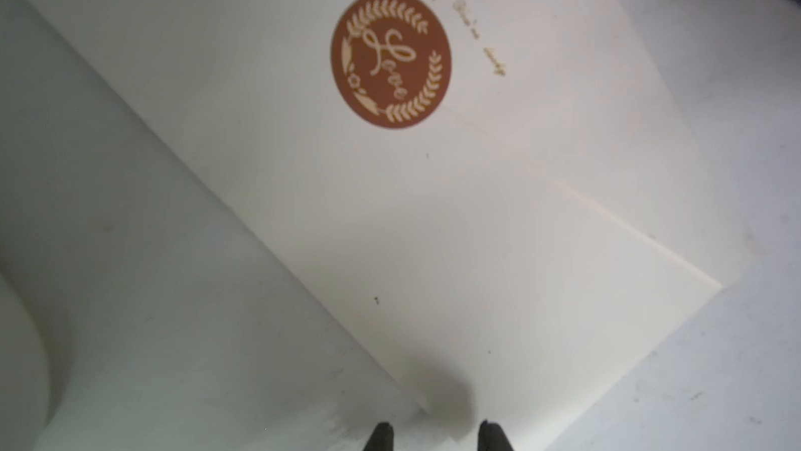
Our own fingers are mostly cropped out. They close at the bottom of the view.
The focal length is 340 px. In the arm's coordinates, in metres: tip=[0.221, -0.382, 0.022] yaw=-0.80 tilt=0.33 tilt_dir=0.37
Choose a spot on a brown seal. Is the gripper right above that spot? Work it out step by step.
Brown seal: pixel (390, 44)
Spot straight below the gripper: (440, 415)
Offset right in the picture: about -0.011 m
Offset up in the picture: about 0.099 m
Picture right, in the arm's axes = (cos(yaw), sin(yaw)) = (cos(-0.80), sin(-0.80)) = (0.697, -0.717)
Picture up, in the arm's axes = (-sin(yaw), cos(yaw)) = (0.717, 0.697)
Move = offset right * picture right + offset up * picture up = -0.011 * (0.697, -0.717) + 0.099 * (0.717, 0.697) = (0.063, 0.077) m
Goal = tip + move = (0.221, -0.382) + (0.063, 0.077) = (0.284, -0.305) m
Length of the move = sqrt(0.063^2 + 0.077^2) = 0.099 m
Lined up (within 0.02 m)? 0.099 >= 0.02, so no
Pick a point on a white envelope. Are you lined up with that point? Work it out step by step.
White envelope: pixel (511, 239)
Spot straight below the gripper: (440, 415)
Offset right in the picture: about 0.021 m
Offset up in the picture: about 0.052 m
Picture right, in the arm's axes = (cos(yaw), sin(yaw)) = (cos(-0.80), sin(-0.80)) = (0.697, -0.717)
Picture up, in the arm's axes = (-sin(yaw), cos(yaw)) = (0.717, 0.697)
Move = offset right * picture right + offset up * picture up = 0.021 * (0.697, -0.717) + 0.052 * (0.717, 0.697) = (0.052, 0.021) m
Goal = tip + move = (0.221, -0.382) + (0.052, 0.021) = (0.273, -0.361) m
Length of the move = sqrt(0.052^2 + 0.021^2) = 0.056 m
Lined up (within 0.02 m)? 0.056 >= 0.02, so no
